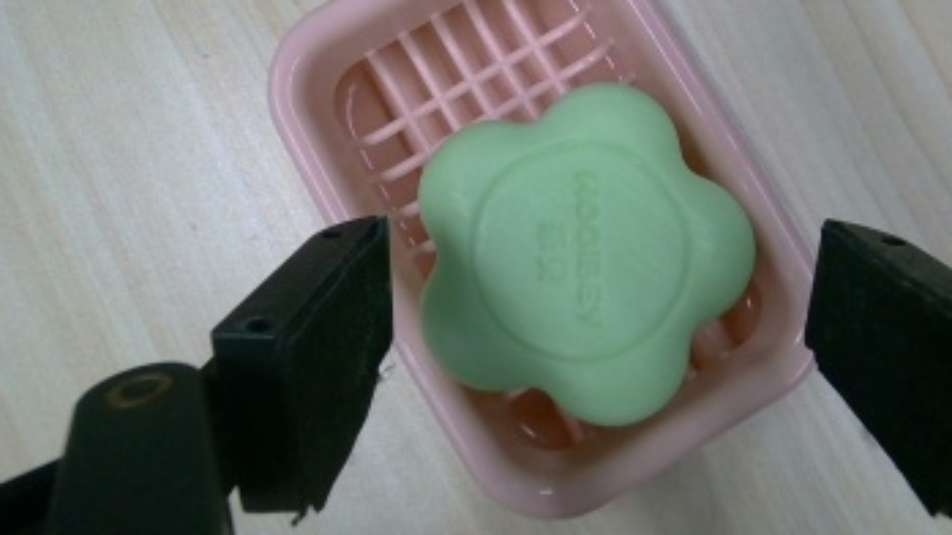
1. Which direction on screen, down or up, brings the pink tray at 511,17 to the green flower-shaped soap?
down
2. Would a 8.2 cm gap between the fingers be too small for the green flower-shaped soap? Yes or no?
No
